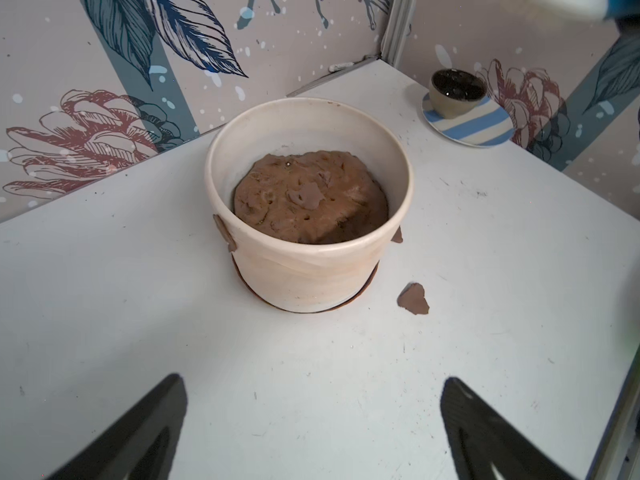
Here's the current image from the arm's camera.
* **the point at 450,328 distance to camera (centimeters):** 36.8
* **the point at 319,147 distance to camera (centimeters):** 36.2
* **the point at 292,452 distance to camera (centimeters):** 28.7
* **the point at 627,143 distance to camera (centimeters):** 50.8
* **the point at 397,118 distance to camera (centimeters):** 59.8
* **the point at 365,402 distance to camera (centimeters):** 31.5
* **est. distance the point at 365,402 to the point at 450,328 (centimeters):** 14.9
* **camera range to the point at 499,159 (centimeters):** 55.3
